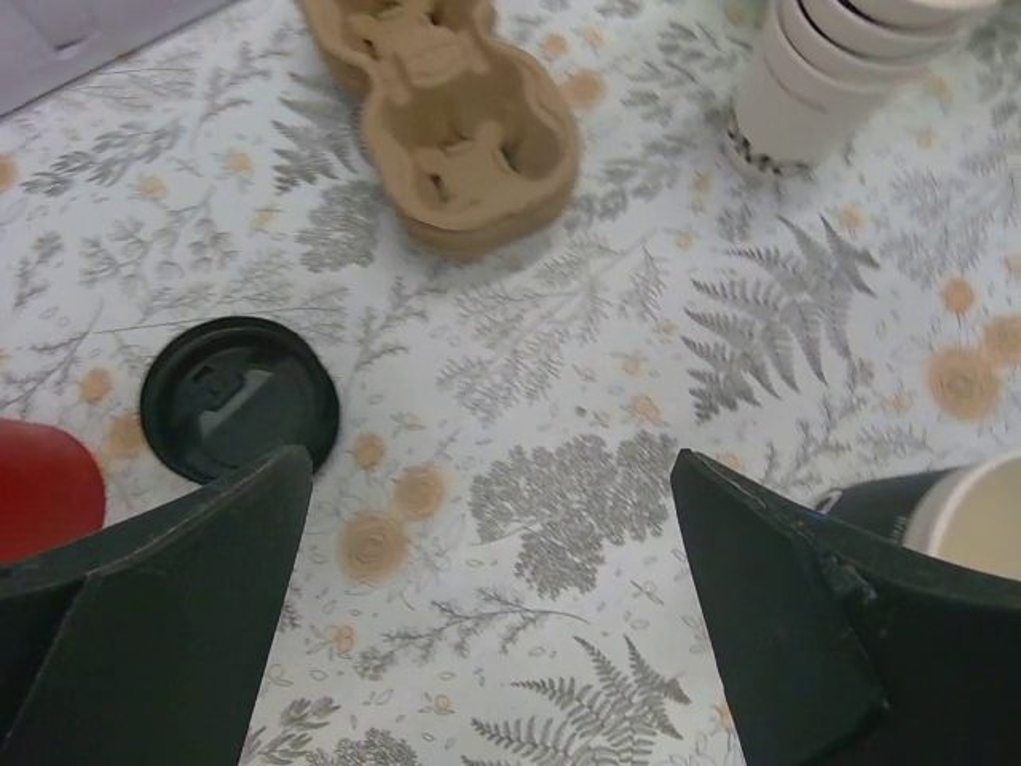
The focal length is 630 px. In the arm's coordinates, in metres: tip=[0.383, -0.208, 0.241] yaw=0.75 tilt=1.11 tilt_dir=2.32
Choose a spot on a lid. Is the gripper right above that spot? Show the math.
Lid: at (240, 390)
Spot straight below the gripper: (492, 508)
Error right in the picture ≈ -0.137 m
Error up in the picture ≈ 0.059 m
Picture right, in the arm's axes = (cos(yaw), sin(yaw)) = (cos(0.75), sin(0.75)) = (0.732, 0.682)
Picture up, in the arm's axes = (-sin(yaw), cos(yaw)) = (-0.682, 0.732)
Move = error right * picture right + error up * picture up = -0.137 * (0.732, 0.682) + 0.059 * (-0.682, 0.732) = (-0.141, -0.050) m
New position = tip + move = (0.383, -0.208) + (-0.141, -0.050) = (0.242, -0.258) m
Length of the move = sqrt((-0.141)^2 + (-0.050)^2) = 0.150 m
Lined up (within 0.02 m)? 0.150 >= 0.02, so no
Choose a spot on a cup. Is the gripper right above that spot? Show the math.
Cup: at (795, 115)
Spot straight below the gripper: (492, 508)
Error right in the picture ≈ 0.158 m
Error up in the picture ≈ 0.200 m
Picture right, in the arm's axes = (cos(yaw), sin(yaw)) = (cos(0.75), sin(0.75)) = (0.732, 0.682)
Picture up, in the arm's axes = (-sin(yaw), cos(yaw)) = (-0.682, 0.732)
Move = error right * picture right + error up * picture up = 0.158 * (0.732, 0.682) + 0.200 * (-0.682, 0.732) = (-0.021, 0.254) m
New position = tip + move = (0.383, -0.208) + (-0.021, 0.254) = (0.362, 0.046) m
Length of the move = sqrt((-0.021)^2 + 0.254^2) = 0.255 m
Lined up (within 0.02 m)? 0.255 >= 0.02, so no
